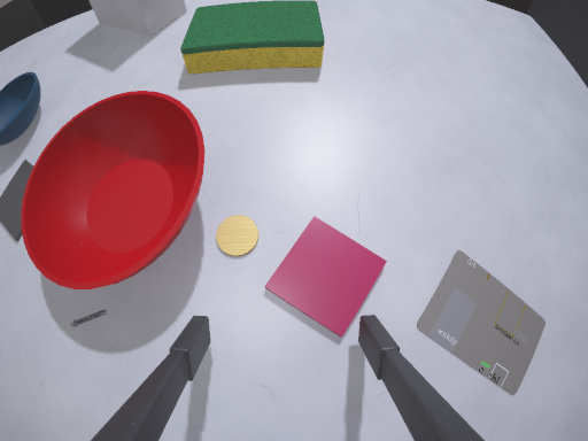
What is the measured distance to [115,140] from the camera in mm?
171

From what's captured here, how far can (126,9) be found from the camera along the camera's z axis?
215 millimetres

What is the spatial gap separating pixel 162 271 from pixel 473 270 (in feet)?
0.585

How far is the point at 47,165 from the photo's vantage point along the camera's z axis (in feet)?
0.471

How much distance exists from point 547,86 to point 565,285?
22.9 centimetres

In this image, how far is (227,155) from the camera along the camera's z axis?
0.183 meters

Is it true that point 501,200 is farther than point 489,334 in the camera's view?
Yes

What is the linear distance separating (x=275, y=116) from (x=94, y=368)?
0.193 metres

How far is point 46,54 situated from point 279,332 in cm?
40.5

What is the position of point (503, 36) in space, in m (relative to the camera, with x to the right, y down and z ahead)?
(0.259, -0.227, 0.263)

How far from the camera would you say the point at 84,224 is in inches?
6.23

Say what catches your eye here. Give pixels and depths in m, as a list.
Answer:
- bowl (113, 190): 0.169 m
- card (482, 323): 0.144 m
- bolt (87, 318): 0.139 m
- sponge (254, 37): 0.191 m
- tile (326, 276): 0.150 m
- coin (237, 236): 0.161 m

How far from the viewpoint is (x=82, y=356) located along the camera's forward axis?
5.26 inches

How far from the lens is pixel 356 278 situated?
0.491 feet

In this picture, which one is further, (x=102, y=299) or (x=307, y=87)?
(x=307, y=87)

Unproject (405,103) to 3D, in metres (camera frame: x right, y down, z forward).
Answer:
(0.083, -0.086, 0.204)

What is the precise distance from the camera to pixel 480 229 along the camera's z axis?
16.7 cm

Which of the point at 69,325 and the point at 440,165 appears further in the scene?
the point at 440,165
